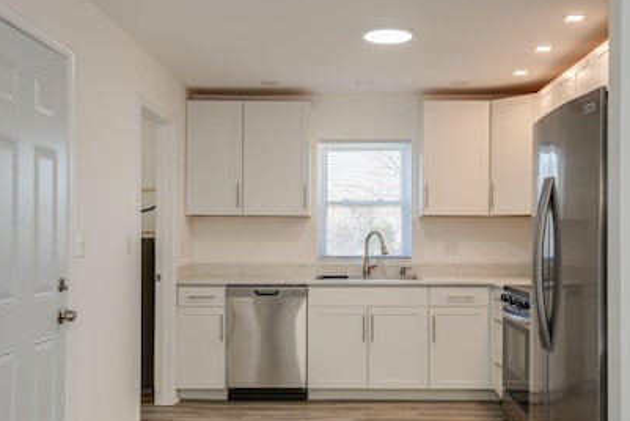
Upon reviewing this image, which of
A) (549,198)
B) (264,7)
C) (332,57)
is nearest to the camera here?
(549,198)

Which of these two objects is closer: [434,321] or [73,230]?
[73,230]

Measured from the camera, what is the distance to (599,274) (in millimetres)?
2064

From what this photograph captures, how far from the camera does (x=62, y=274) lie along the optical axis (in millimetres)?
2801

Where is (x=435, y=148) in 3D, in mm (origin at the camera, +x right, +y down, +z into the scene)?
(987, -503, 4910)

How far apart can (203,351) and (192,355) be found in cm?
9

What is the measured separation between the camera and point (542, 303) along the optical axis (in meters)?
2.53

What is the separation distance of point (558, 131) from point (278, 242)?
320 centimetres

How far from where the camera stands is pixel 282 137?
5.02m

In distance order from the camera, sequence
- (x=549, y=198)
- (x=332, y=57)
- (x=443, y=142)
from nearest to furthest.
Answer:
(x=549, y=198) → (x=332, y=57) → (x=443, y=142)

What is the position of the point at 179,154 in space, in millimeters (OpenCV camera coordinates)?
(-1054, -433, 4850)

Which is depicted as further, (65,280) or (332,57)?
(332,57)

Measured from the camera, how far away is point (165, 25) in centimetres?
355

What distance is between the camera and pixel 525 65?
4.27m

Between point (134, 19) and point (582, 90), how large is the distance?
105 inches

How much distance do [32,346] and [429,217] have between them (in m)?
3.47

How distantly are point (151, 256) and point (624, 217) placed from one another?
384 centimetres

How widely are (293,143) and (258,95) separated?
60cm

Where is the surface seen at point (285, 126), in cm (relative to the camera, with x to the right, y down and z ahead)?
(-24, -68, 502)

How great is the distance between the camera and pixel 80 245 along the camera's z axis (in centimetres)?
301

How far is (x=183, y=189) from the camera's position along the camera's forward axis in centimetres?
495

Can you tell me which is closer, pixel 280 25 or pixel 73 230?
pixel 73 230

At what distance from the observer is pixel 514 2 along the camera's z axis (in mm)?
3126
